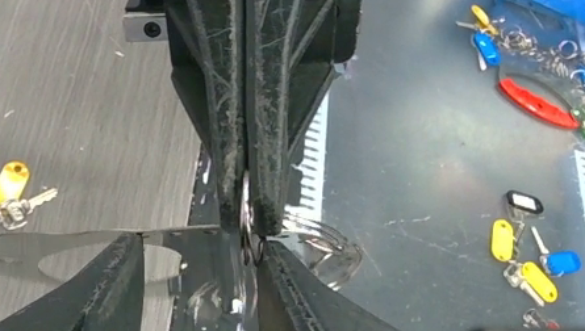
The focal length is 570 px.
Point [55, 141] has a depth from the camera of 0.481 meters.
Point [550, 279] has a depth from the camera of 0.653 meters.
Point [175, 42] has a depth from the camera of 0.180 meters.
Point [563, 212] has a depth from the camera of 0.706 meters.
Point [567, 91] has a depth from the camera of 0.797 meters.
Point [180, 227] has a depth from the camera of 0.493 meters.
